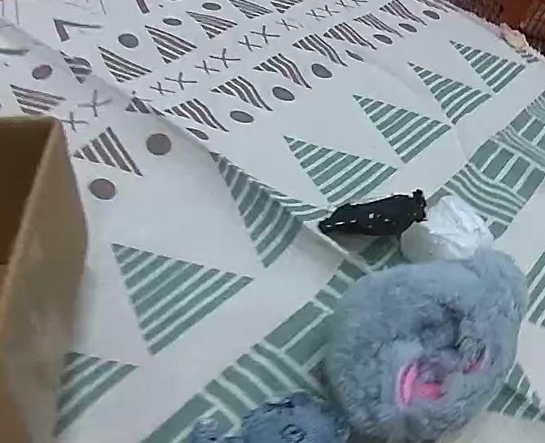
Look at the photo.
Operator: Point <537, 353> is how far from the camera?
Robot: ~30.6 cm
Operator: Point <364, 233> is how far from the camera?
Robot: ~32.3 cm
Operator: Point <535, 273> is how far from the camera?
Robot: ~34.5 cm
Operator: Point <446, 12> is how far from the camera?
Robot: ~58.3 cm
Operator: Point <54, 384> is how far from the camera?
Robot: ~22.0 cm
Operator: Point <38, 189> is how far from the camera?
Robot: ~20.8 cm
